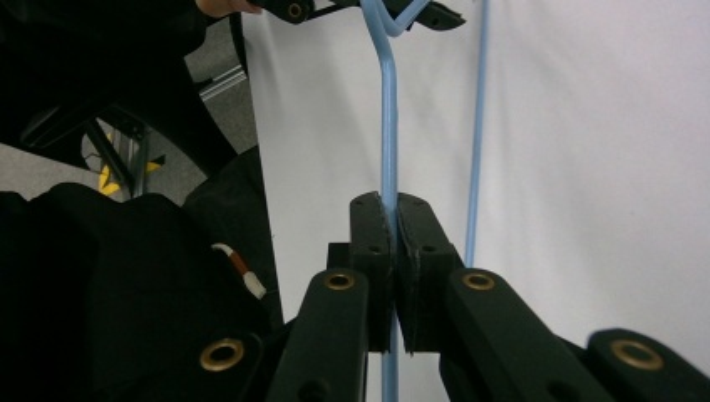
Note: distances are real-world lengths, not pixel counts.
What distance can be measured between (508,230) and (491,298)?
14.0 cm

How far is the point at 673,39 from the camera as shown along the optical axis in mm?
203

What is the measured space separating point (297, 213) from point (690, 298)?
206 millimetres

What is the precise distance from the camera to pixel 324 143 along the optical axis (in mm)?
262

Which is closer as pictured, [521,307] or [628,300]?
[521,307]

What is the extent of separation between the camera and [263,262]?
310 mm

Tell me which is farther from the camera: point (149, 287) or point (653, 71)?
point (149, 287)

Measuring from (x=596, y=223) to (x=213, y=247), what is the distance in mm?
280

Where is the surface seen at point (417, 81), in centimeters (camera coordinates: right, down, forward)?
(4.4, -8.4, 25.5)

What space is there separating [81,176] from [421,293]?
1481 millimetres

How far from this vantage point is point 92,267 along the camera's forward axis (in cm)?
25.9

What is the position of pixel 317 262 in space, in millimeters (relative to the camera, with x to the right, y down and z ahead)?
(-23, 38, 225)

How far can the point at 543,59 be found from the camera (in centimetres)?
22.7

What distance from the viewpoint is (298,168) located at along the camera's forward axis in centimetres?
26.1

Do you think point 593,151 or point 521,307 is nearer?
point 521,307

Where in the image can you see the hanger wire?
(387, 126)

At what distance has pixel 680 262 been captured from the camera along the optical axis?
16.1 centimetres

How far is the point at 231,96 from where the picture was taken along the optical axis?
122.9 centimetres
